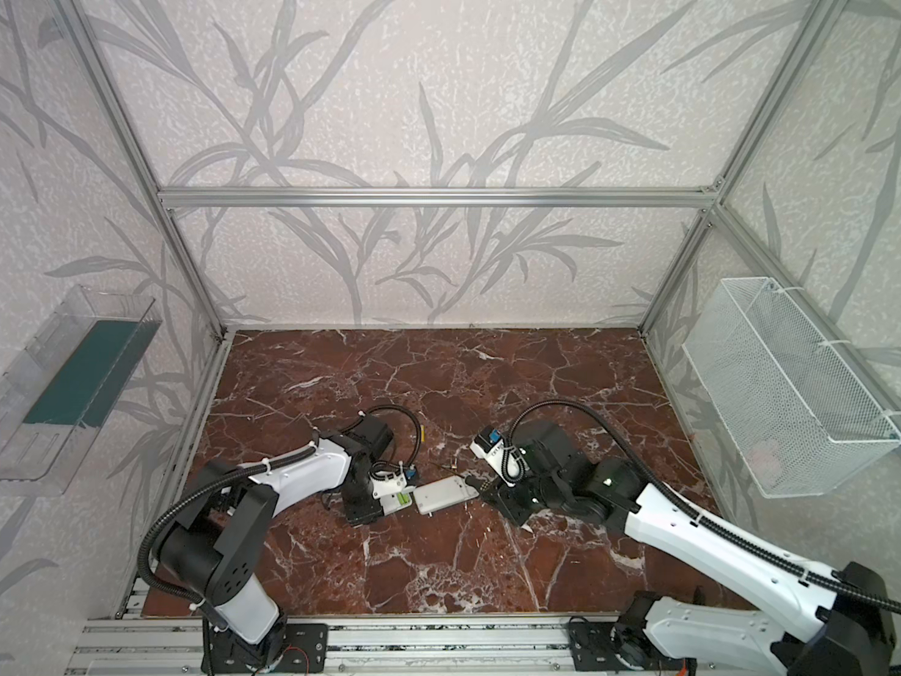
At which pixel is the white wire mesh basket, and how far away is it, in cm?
(796, 415), 65.1 cm
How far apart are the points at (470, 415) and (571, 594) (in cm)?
42.0
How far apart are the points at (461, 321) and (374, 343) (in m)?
0.260
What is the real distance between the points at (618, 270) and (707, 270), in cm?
19.3
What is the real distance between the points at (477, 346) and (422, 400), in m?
0.234
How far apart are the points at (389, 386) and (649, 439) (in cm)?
61.9
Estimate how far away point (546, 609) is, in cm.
80.1
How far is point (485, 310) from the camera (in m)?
1.257
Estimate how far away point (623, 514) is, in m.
0.521
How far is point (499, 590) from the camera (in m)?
0.822
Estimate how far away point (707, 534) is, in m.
0.477
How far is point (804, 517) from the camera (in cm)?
78.7
